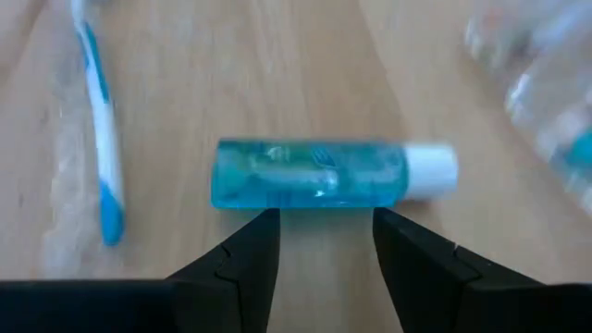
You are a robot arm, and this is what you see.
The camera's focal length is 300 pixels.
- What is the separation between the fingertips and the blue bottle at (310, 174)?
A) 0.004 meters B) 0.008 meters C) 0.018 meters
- C) 0.018 meters
